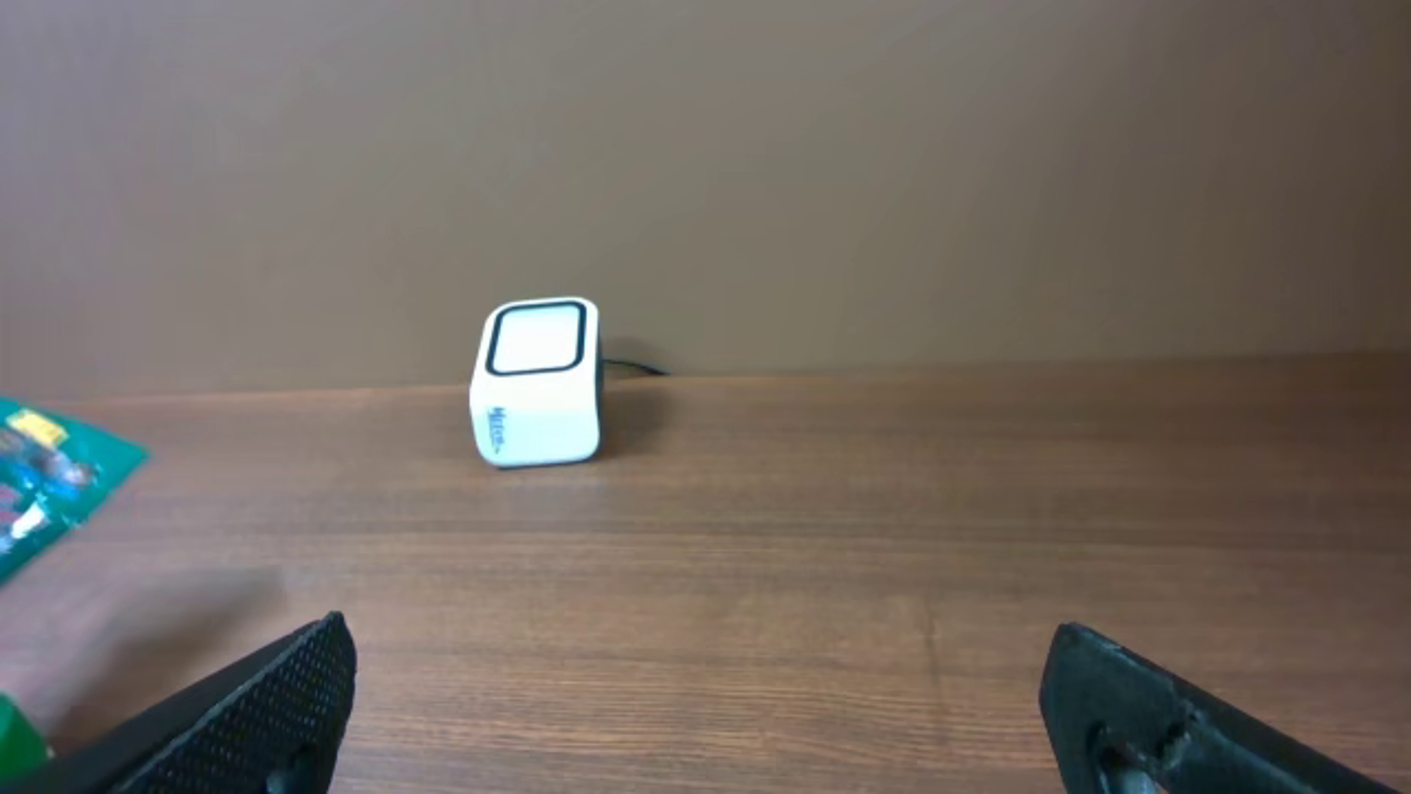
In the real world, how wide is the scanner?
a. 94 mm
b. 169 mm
a
